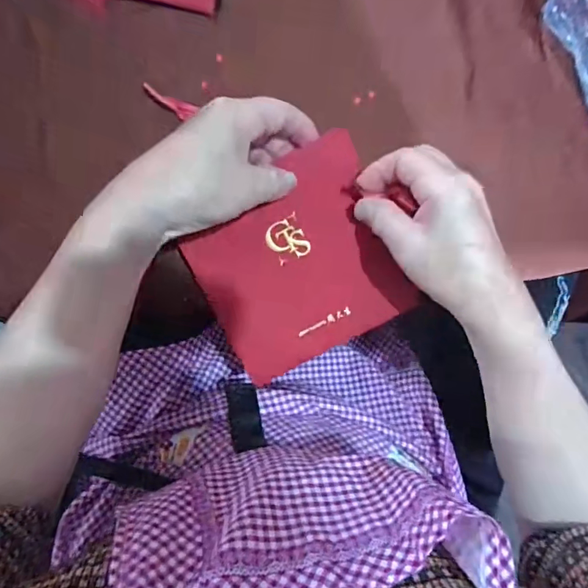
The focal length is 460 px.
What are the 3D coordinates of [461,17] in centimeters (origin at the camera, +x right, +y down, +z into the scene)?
(13.0, -21.3, 36.8)

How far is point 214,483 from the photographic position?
0.917ft

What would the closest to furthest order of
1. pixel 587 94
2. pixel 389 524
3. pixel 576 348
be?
pixel 389 524
pixel 587 94
pixel 576 348

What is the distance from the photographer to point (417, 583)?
0.708ft

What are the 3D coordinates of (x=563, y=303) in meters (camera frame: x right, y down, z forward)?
(0.242, 0.009, 0.415)

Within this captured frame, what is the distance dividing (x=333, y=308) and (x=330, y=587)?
18.8 centimetres

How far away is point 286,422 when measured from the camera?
14.34 inches

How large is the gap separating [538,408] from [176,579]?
0.24 meters

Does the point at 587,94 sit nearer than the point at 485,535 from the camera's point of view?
No

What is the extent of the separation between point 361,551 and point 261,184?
0.21 meters

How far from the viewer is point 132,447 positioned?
369 mm

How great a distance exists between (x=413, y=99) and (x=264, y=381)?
0.859ft

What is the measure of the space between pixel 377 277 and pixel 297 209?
0.08 metres

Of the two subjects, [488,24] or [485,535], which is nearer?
[485,535]

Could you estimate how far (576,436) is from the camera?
0.996 ft

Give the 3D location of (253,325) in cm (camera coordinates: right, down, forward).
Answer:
(-3.0, 2.4, 33.8)

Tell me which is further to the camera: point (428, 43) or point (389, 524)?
point (428, 43)

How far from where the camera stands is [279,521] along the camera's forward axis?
0.24 meters

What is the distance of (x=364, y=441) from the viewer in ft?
1.20

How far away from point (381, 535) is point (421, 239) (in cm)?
17.0

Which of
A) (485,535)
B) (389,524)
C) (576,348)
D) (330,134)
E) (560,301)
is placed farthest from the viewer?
(576,348)

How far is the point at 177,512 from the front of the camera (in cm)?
24.7

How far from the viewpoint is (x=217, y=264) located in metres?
0.33
